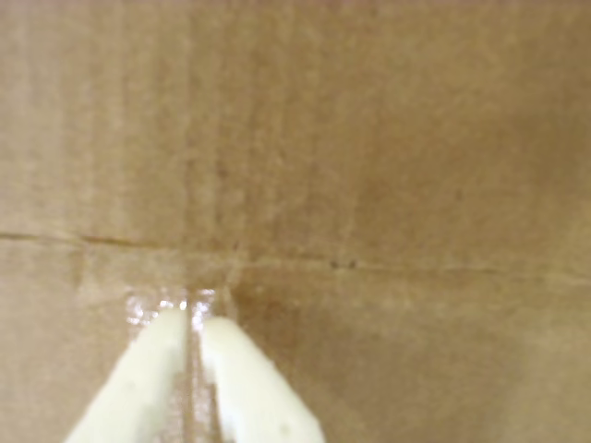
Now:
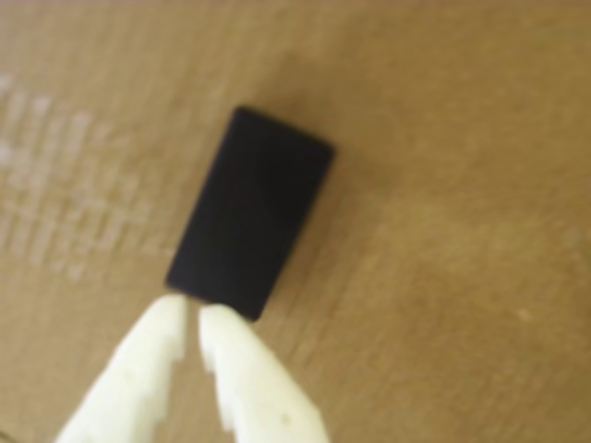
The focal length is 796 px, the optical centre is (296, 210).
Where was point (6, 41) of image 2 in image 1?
out of view
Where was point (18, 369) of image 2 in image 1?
out of view
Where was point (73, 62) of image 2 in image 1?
out of view
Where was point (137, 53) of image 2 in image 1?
out of view
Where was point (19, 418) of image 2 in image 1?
out of view
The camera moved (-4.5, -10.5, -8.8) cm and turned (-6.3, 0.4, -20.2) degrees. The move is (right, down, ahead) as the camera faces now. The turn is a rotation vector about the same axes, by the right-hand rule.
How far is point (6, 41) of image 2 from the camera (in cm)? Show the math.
Same point in image 1: out of view, so can't triangulate
Depth by eye ≈ 16.3 cm
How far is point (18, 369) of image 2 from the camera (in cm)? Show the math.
Same point in image 1: out of view, so can't triangulate
Depth by eye ≈ 17.6 cm
